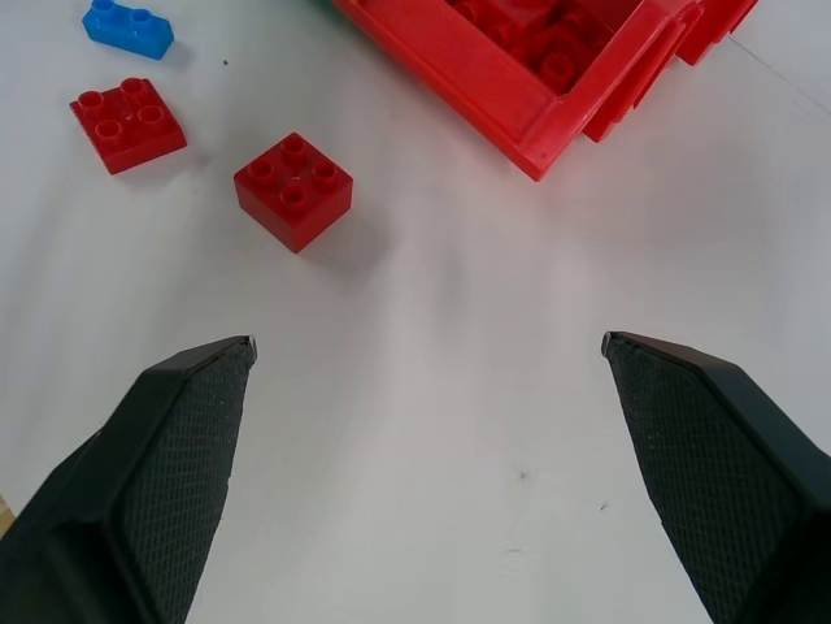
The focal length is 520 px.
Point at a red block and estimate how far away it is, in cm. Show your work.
Pixel: (127, 122)
Edges: (93, 144), (163, 102)
Size in the image = sqrt((163 - 93)**2 + (144 - 102)**2) = 82 px
Real size ~ 3.2 cm
Distance from the camera = focal length * real size / size in the image = 520 * 3.2 / 82 = 20.3 cm
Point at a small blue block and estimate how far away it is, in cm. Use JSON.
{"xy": [113, 25], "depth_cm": 22.5}
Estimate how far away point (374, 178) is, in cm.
23.3
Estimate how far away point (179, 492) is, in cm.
6.9
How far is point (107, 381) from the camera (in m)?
0.184
